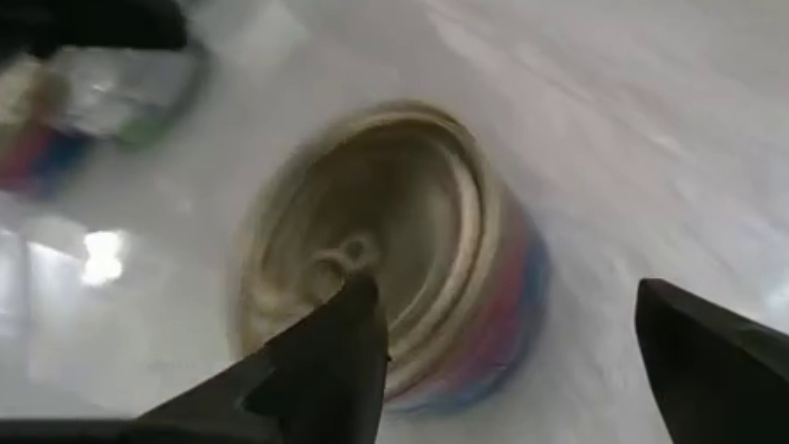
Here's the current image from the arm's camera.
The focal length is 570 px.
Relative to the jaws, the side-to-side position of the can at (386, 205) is 3.1 cm left.
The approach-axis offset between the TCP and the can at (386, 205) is 4.9 cm.
